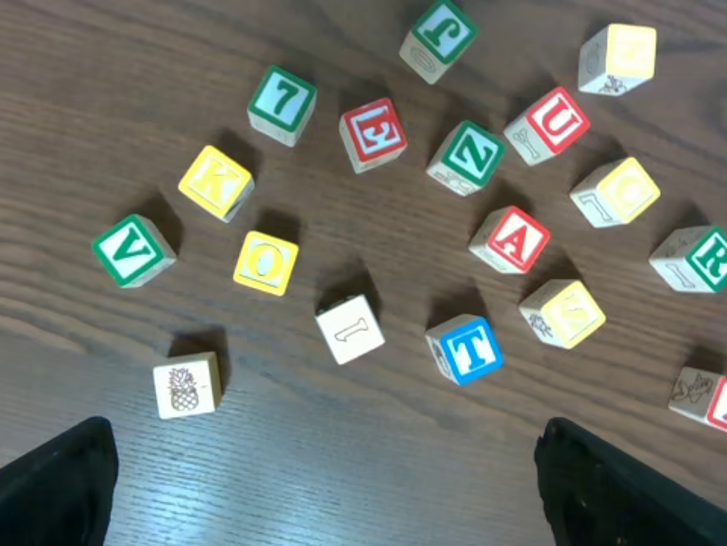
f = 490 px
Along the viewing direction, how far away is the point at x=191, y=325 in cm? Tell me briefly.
Depth: 29.2 cm.
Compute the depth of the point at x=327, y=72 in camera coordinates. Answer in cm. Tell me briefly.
30.6 cm or so.
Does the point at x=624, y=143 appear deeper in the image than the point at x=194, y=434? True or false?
true
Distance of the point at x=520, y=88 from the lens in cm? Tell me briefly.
Roughly 32.5 cm from the viewpoint.
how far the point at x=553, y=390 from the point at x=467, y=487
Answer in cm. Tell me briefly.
Around 8.3 cm.
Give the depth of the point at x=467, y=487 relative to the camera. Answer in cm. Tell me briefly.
About 31.8 cm from the camera.
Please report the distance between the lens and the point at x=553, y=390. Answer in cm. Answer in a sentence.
I'd estimate 32.7 cm.
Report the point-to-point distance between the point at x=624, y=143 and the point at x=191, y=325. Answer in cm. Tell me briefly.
approx 30.2 cm
